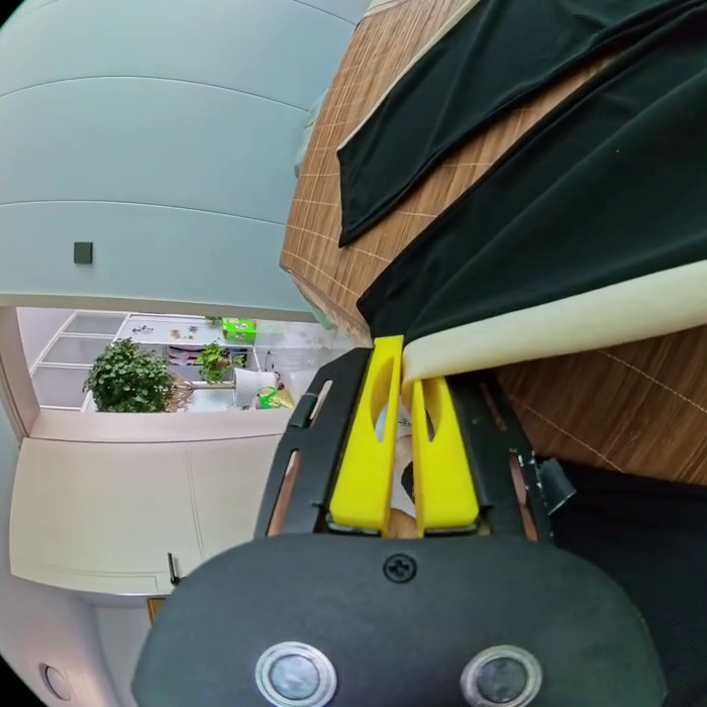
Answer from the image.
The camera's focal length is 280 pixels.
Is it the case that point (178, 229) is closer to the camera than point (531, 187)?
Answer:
No.
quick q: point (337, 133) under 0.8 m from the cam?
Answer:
Yes.
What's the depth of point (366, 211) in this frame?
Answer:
About 0.450 m.
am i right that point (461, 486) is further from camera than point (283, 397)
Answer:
No.
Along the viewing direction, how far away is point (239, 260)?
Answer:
About 1.374 m.
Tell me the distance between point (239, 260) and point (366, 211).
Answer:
About 1.131 m.
